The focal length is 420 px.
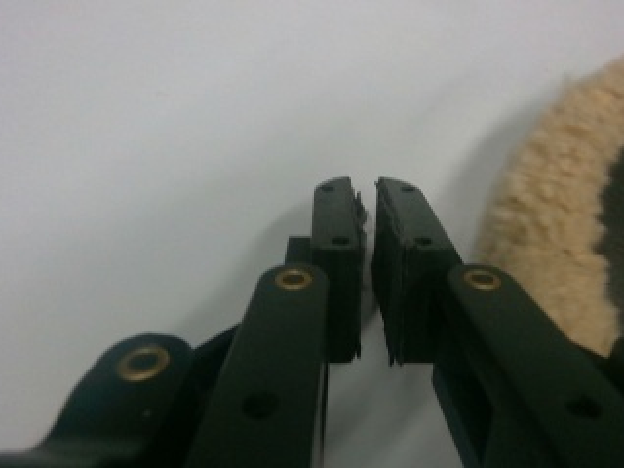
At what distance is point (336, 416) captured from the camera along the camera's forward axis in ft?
0.319

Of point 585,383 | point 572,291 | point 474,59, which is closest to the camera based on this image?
point 585,383

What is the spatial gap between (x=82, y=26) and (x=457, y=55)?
0.130 meters

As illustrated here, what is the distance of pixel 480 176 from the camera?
4.79 inches

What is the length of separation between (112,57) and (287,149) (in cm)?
7.0

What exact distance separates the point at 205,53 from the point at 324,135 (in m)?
0.052

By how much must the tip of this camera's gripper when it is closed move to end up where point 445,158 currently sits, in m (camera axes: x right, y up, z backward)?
(0.029, 0.018, -0.018)

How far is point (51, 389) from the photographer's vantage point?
101mm

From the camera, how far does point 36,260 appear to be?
0.376ft

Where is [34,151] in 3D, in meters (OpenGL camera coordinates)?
(-0.082, 0.024, -0.129)

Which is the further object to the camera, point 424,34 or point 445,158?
point 424,34

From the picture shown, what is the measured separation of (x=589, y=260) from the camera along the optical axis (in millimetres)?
100

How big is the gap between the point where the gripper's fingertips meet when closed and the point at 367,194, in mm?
8

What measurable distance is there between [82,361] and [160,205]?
0.044 m

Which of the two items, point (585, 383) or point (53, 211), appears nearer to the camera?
point (585, 383)

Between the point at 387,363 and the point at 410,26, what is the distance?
11.8cm

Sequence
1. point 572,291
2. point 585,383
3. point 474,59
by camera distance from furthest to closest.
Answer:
point 474,59, point 572,291, point 585,383

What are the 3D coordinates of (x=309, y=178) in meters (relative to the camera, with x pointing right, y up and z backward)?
(-0.001, 0.016, -0.123)

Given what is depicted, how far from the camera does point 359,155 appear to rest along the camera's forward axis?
127 mm

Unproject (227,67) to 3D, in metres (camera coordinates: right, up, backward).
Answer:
(-0.028, 0.055, -0.142)

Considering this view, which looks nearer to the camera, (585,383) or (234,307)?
(585,383)

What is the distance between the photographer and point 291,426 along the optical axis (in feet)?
0.162

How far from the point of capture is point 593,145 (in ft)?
0.372

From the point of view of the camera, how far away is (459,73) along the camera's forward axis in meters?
0.140

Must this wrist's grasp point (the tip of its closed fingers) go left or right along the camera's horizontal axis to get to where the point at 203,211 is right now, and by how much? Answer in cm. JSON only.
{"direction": "left", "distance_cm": 4.1}

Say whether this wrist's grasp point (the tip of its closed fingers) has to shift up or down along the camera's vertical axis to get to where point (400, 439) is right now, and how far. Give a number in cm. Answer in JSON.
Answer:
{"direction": "down", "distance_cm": 5.1}

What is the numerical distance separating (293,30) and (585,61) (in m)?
0.103
